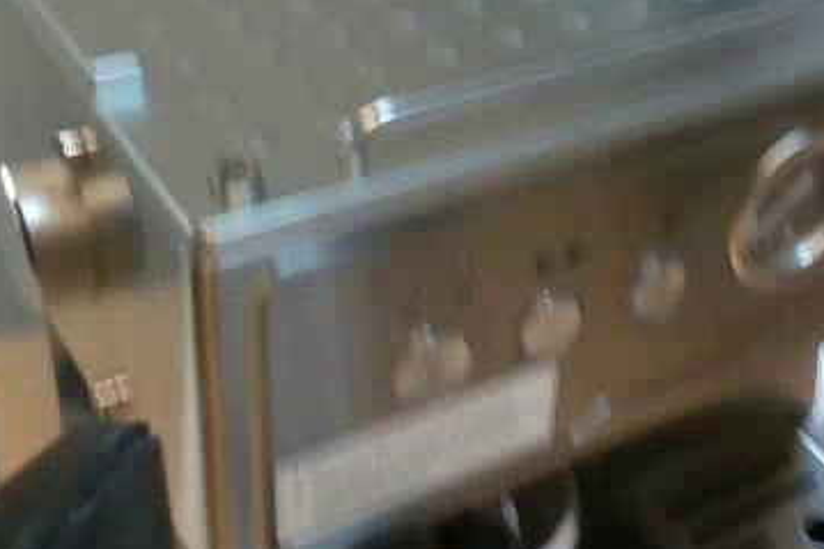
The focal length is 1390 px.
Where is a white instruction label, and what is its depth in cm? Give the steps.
Position in the image: (350, 478)
Edges: (277, 508), (553, 401)
Size in pixels = sqrt((553 - 277)^2 + (508 - 401)^2) = 296 px
Real size: about 6.8 cm
Distance from the camera = focal length * real size / size in pixels = 1390 * 6.8 / 296 = 31.9 cm
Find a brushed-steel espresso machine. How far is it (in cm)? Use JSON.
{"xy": [451, 111], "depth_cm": 27.1}
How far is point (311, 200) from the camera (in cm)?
25.3
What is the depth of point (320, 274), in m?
0.260
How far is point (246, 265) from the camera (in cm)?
24.9
